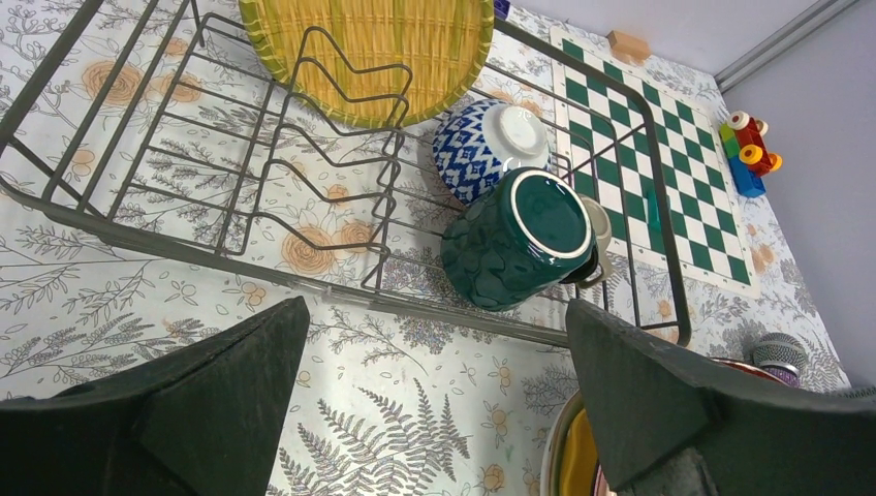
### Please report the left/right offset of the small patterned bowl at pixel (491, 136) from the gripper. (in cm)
Right by 4.4 cm.

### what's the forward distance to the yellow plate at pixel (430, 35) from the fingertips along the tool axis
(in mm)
259 mm.

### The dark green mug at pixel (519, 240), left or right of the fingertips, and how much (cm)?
Right by 5.3 cm.

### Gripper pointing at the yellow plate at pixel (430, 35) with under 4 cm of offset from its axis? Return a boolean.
True

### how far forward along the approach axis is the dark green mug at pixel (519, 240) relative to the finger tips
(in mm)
111 mm.

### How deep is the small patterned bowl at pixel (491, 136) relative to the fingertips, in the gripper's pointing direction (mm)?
228 mm.

